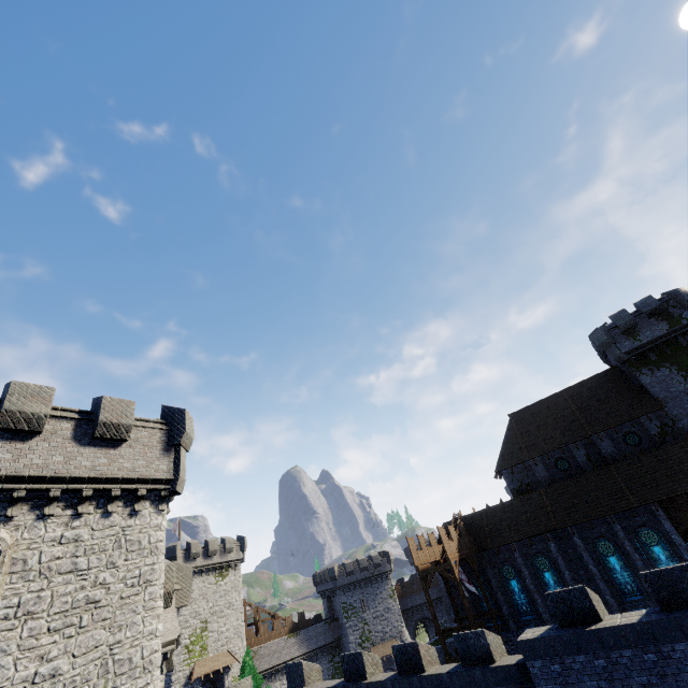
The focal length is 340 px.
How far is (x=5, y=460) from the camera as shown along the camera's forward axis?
12.0 metres

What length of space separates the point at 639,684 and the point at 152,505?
17641 mm

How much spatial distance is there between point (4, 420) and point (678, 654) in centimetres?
2209

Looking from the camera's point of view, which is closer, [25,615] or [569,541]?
[25,615]

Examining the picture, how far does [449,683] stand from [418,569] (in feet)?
54.6

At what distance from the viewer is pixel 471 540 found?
31297mm

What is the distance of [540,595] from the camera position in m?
28.3

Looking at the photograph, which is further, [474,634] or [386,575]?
[386,575]

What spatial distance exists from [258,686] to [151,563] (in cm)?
2366

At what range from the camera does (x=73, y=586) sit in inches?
466

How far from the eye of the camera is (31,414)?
42.0ft

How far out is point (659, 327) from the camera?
3047 centimetres

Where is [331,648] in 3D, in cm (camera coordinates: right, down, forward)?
(-185, 4565, 5153)

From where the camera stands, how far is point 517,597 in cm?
2930

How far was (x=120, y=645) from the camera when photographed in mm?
11930

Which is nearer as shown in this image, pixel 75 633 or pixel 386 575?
pixel 75 633

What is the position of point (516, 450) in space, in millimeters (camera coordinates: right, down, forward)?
(17805, 11038, 35500)

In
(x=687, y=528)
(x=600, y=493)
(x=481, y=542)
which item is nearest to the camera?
(x=687, y=528)

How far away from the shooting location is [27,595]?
35.9 feet

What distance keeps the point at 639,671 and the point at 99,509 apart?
60.9ft

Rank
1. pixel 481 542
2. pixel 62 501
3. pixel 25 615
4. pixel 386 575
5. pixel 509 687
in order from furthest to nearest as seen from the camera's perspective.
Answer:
1. pixel 386 575
2. pixel 481 542
3. pixel 62 501
4. pixel 509 687
5. pixel 25 615

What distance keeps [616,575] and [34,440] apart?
3729cm

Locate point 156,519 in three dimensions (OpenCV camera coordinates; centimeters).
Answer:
(-808, 757, 1481)
